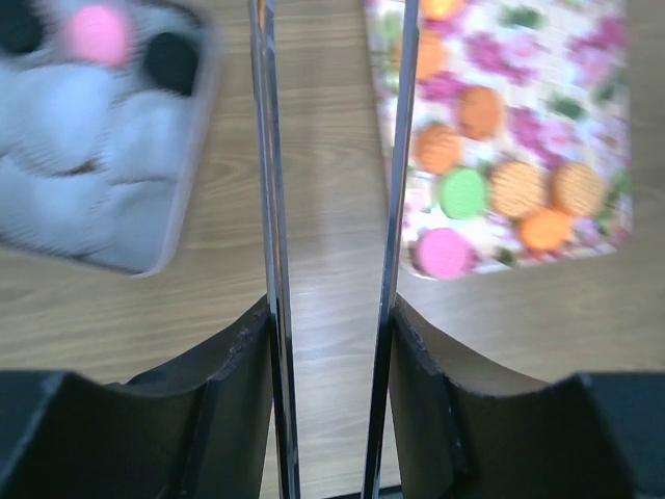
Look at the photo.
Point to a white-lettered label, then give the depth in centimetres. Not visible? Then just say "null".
null
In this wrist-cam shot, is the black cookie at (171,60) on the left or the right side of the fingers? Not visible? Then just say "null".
left
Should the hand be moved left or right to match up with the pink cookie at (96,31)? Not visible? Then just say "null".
left
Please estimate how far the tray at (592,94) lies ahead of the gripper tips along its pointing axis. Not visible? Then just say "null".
25.2 cm
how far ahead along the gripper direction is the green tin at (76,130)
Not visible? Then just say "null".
null
